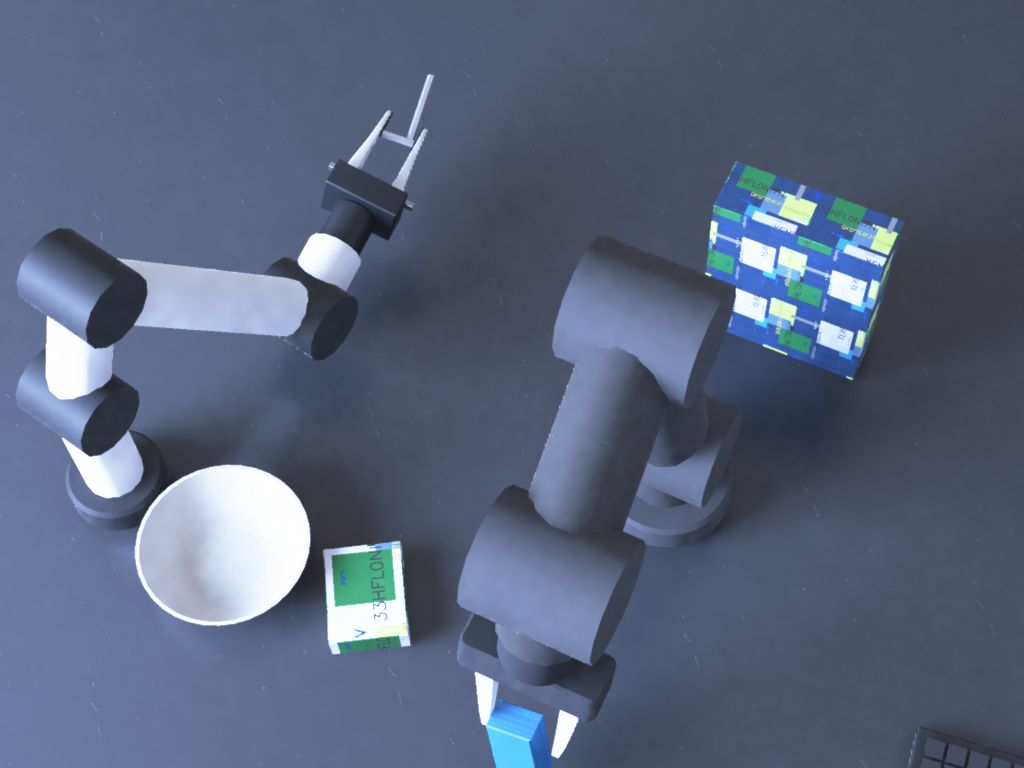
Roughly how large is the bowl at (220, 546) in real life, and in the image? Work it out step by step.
True size ~ 15.7 cm
Edges: (161, 606), (283, 484)
Size in the image = sqrt((283 - 161)**2 + (606 - 484)**2) = 173 px
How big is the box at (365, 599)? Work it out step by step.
True size ~ 9.8 cm
Edges: (361, 545), (370, 649)
Size in the image = sqrt((370 - 361)**2 + (649 - 545)**2) = 104 px
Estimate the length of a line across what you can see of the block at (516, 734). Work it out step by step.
True size ~ 4.8 cm
Edges: (490, 740), (545, 729)
Size in the image = sqrt((545 - 490)**2 + (740 - 729)**2) = 56 px
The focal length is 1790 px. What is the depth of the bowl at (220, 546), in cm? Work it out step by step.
Depth = focal length * true size / size in the image = 1790 * 15.7 / 173 = 162.4 cm
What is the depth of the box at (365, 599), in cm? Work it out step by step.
Depth = focal length * true size / size in the image = 1790 * 9.8 / 104 = 168.7 cm
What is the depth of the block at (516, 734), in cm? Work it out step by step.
Depth = focal length * true size / size in the image = 1790 * 4.8 / 56 = 153.4 cm
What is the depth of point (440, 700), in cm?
160.5
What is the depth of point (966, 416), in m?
1.729
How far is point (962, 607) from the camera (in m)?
1.633
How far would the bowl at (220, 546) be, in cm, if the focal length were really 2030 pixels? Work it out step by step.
Depth = focal length * true size / size in the image = 2030 * 15.7 / 173 = 184.2 cm
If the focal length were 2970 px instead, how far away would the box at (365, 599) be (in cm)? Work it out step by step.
Depth = focal length * true size / size in the image = 2970 * 9.8 / 104 = 279.9 cm
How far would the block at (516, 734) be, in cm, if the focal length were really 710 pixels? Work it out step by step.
Depth = focal length * true size / size in the image = 710 * 4.8 / 56 = 60.9 cm
